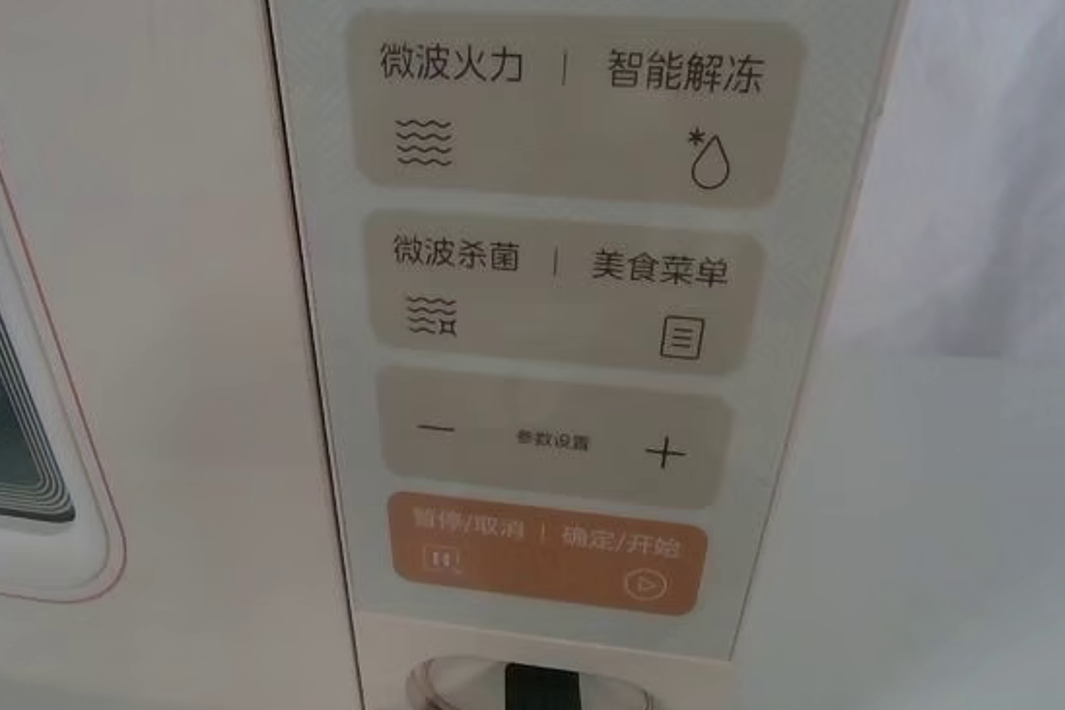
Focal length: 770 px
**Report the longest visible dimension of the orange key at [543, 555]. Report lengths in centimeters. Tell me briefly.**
Around 5.8 cm, longest side.

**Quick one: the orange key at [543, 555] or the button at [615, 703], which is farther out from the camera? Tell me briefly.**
The button is more distant.

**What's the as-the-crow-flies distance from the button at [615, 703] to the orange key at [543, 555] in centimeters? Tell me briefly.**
Straight line: 4.5 cm.

